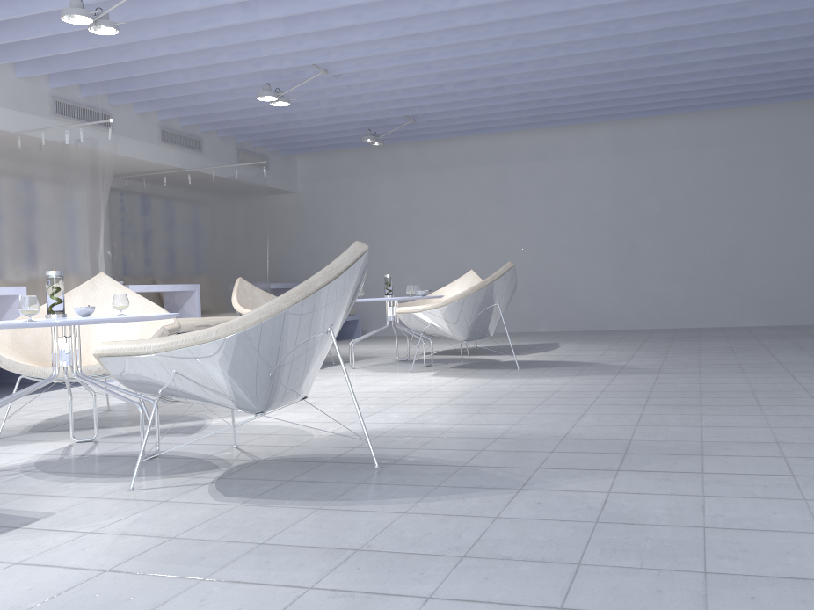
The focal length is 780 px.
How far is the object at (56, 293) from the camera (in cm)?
298.7
